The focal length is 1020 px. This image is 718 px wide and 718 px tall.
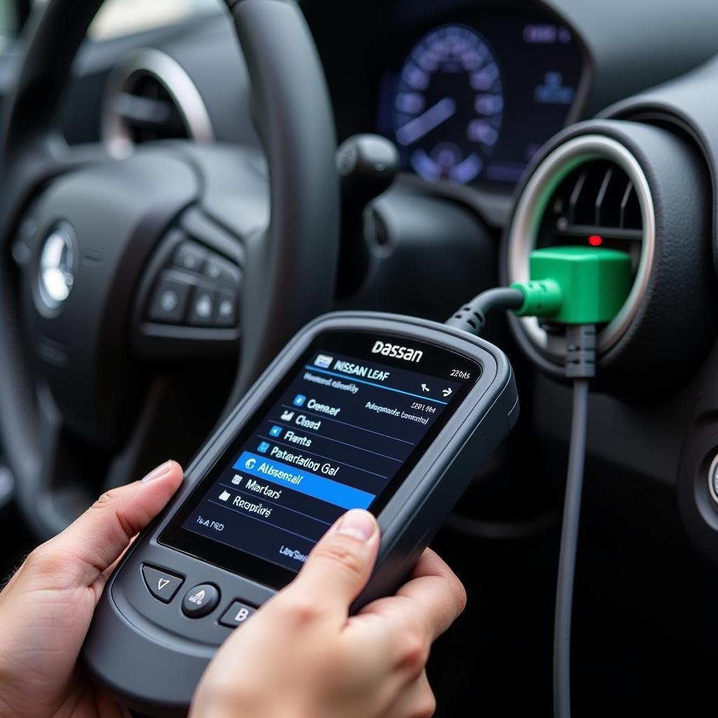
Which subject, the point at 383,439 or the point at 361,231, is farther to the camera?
the point at 361,231

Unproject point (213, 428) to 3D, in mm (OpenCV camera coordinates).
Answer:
(-128, 61, 896)

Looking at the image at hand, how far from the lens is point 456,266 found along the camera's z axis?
3.08 feet

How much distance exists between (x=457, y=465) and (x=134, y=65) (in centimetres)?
88

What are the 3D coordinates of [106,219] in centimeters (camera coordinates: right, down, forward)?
(-22, -12, 88)

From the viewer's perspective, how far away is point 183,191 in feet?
2.88

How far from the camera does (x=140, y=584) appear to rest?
0.57 metres

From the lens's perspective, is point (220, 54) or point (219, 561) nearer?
point (219, 561)

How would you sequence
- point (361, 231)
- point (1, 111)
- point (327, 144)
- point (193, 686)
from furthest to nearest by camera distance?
point (1, 111) → point (361, 231) → point (327, 144) → point (193, 686)

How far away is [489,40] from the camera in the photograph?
3.44 ft

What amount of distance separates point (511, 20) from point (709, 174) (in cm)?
44

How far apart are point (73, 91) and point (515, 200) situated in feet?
3.31

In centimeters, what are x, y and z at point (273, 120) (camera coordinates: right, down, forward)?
(-5, -15, 64)

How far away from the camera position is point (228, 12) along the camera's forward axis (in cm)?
69

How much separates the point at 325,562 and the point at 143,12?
4.64 ft

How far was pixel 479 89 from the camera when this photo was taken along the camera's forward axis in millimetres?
1065

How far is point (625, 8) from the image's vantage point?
85 centimetres

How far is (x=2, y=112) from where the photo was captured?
3.31ft

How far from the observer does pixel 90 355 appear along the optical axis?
0.86m

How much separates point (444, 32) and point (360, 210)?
0.43 metres

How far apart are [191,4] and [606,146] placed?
3.23 ft

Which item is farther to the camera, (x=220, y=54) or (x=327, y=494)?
(x=220, y=54)

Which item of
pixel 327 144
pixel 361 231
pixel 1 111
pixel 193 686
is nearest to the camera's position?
pixel 193 686
